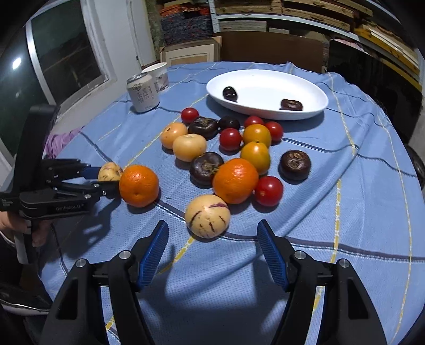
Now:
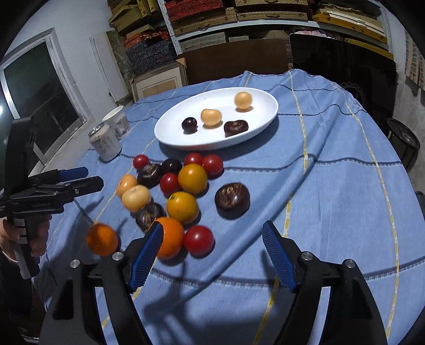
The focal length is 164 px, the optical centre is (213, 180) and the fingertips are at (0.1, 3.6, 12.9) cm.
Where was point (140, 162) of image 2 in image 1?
[190, 114]
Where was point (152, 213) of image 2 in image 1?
[214, 162]
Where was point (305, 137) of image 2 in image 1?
[348, 132]
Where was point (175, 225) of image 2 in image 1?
[253, 169]
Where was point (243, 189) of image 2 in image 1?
[307, 158]
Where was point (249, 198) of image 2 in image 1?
[309, 168]
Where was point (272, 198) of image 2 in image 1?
[330, 171]
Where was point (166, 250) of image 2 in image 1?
[239, 191]
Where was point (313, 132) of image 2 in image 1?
[355, 129]
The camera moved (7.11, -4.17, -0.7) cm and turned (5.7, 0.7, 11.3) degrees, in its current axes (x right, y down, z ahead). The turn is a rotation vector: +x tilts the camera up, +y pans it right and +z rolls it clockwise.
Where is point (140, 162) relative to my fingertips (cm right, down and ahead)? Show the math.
In image 1: (190, 114)
Lens distortion: too large to triangulate
Depth by eye ≈ 27.0 cm
Right of the camera ≈ -13.1 cm
Down from the camera ≈ -3.2 cm
From the fingertips = (right, down, depth) - fingertips = (-13.1, -3.2, 27.0) - (0.1, 3.6, 12.9) = (-13.2, -6.8, 14.1) cm
Between the fingers? no
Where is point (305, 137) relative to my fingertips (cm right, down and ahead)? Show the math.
In image 1: (348, 132)
Lens distortion: too large to triangulate
Depth by eye ≈ 23.6 cm
Right of the camera ≈ 15.4 cm
Down from the camera ≈ -7.2 cm
From the fingertips = (right, down, depth) - fingertips = (15.4, -7.2, 23.6) - (0.1, 3.6, 12.9) = (15.3, -10.8, 10.7) cm
Between the fingers? no
